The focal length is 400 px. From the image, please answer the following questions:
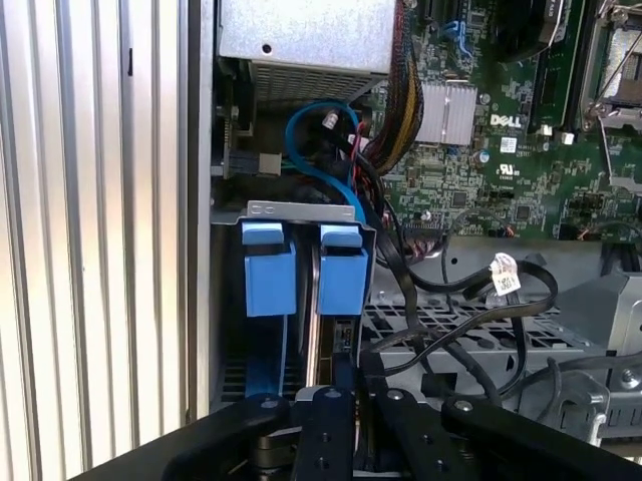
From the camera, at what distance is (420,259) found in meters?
0.313

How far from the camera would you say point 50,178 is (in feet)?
0.943

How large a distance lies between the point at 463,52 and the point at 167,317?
1.006 ft

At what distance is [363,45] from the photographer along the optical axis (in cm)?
14.2

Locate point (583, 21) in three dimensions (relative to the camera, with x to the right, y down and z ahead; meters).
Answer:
(0.198, -0.170, 0.297)

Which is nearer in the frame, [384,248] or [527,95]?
[384,248]

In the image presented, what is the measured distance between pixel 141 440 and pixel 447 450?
1.121 feet

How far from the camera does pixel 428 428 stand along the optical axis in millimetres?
92

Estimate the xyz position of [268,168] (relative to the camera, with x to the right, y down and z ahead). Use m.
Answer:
(-0.028, -0.040, 0.206)

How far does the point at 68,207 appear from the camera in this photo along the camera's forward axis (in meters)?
0.293

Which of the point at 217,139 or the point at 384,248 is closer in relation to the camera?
the point at 217,139

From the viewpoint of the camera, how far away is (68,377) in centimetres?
31.9

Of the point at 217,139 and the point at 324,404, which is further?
the point at 217,139

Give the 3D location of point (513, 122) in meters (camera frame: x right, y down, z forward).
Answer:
(0.149, -0.096, 0.306)

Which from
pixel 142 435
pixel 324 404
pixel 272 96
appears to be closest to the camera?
pixel 324 404

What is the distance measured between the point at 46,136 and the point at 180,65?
108mm

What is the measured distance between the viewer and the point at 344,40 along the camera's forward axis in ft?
0.463

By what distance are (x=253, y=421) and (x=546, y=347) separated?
0.786 feet

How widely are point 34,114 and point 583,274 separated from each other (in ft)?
1.531

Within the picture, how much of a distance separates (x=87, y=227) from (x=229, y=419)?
25.8cm

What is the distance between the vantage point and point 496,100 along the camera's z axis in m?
0.301

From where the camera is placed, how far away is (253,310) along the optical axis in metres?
0.165

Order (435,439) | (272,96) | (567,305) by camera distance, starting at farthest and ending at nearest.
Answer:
(567,305)
(272,96)
(435,439)
